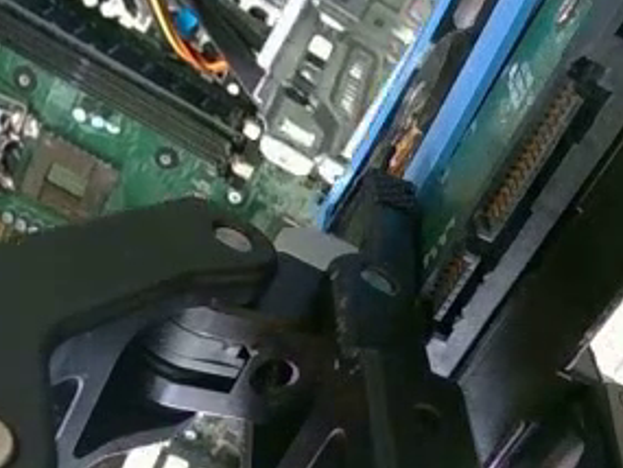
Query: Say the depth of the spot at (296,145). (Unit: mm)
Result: about 284 mm
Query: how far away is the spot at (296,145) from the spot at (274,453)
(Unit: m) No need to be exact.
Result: about 0.19 m
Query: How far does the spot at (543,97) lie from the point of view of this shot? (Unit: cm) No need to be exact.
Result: about 11 cm
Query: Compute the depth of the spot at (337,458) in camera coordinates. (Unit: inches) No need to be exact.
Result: about 3 in
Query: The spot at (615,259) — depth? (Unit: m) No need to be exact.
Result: about 0.11 m
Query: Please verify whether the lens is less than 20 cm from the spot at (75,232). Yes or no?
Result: yes
